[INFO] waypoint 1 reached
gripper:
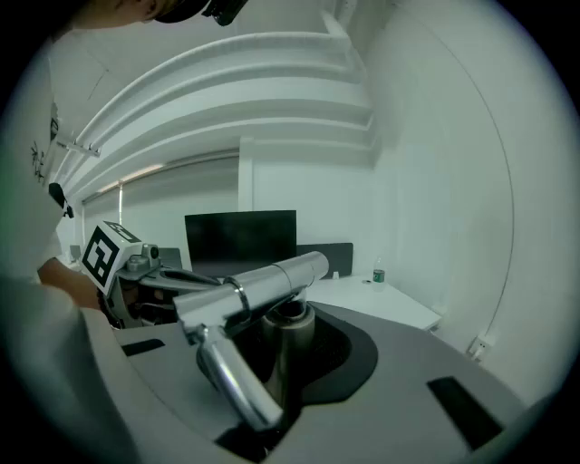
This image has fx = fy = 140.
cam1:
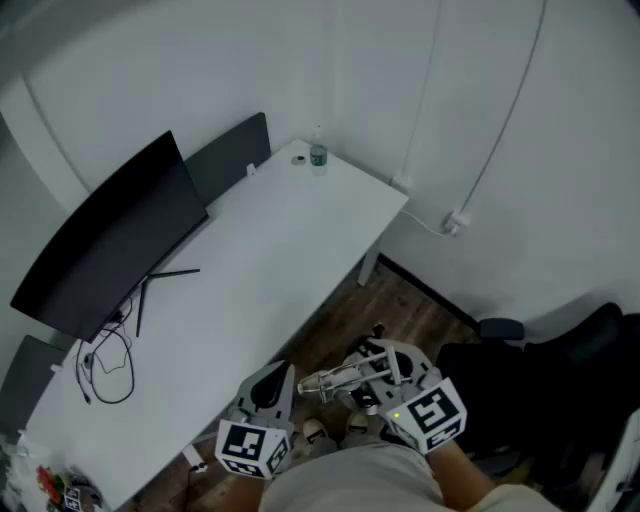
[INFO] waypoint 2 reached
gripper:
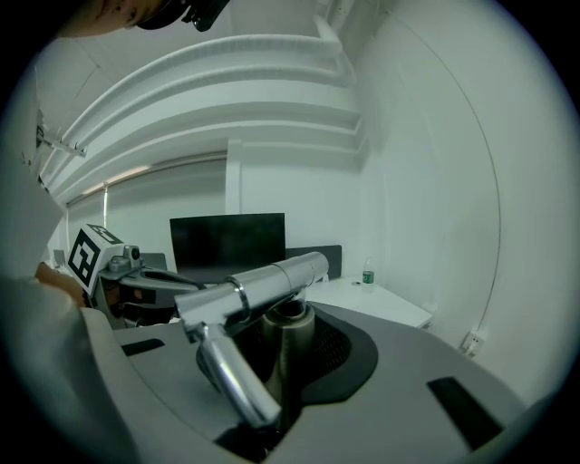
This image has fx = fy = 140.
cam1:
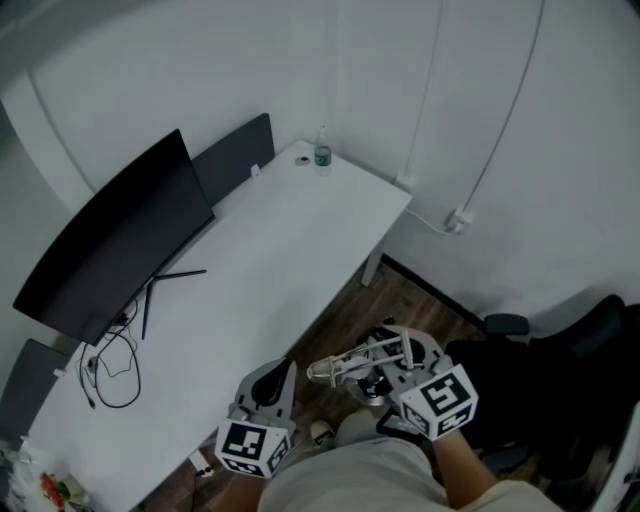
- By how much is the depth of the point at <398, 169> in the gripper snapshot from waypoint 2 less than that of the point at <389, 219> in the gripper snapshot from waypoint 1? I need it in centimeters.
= 13.7
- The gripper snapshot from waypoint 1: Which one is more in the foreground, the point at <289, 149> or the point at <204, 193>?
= point at <289, 149>
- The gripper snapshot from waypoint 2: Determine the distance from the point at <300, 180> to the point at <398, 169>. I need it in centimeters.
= 65.9
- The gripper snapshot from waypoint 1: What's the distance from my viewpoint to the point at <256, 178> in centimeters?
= 88.1
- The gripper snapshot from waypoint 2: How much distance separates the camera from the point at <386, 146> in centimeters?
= 76.7
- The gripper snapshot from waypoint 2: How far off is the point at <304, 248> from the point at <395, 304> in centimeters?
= 59.3
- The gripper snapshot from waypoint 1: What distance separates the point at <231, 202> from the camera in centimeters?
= 104.7
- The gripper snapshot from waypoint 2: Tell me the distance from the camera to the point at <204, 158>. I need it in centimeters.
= 96.1
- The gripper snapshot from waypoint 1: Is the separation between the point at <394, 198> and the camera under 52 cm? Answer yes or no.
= no
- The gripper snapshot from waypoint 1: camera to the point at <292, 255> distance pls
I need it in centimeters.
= 71.4
